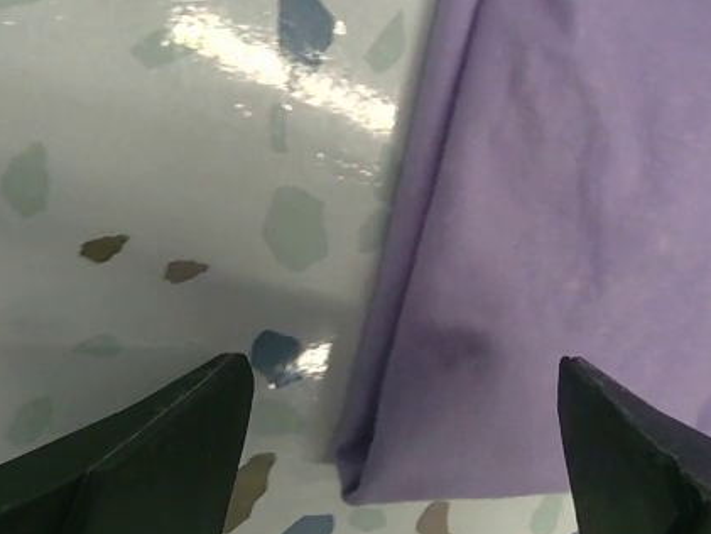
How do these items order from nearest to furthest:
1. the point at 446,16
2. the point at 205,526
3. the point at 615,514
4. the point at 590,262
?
the point at 615,514
the point at 205,526
the point at 446,16
the point at 590,262

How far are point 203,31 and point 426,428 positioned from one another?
4.13 inches

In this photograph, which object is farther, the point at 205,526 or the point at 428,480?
the point at 428,480

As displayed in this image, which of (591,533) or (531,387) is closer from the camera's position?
(591,533)

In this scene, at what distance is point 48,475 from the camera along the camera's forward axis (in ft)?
0.278

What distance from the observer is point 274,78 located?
0.143 m

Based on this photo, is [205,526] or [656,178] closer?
[205,526]

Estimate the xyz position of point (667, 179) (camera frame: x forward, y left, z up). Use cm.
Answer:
(17.0, -8.5, 2.4)

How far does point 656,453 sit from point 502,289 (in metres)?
0.082

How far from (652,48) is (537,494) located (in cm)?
12.8

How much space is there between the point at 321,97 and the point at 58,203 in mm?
57

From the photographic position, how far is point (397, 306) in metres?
0.161

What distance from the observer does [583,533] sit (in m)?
0.119

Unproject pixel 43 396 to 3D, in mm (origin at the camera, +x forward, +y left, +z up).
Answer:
(142, 63, -26)

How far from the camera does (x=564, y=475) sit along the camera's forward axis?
188 millimetres

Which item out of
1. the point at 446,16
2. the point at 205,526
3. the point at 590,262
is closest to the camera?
the point at 205,526

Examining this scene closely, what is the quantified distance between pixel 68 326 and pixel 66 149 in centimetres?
3.5

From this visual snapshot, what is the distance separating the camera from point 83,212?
13.6 cm

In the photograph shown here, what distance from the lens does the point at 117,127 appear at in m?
0.134

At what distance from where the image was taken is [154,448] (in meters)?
0.101

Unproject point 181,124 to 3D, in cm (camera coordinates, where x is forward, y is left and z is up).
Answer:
(13.8, 3.5, 2.9)

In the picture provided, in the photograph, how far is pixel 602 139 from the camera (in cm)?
15.7

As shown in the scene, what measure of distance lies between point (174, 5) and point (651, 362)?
158 millimetres
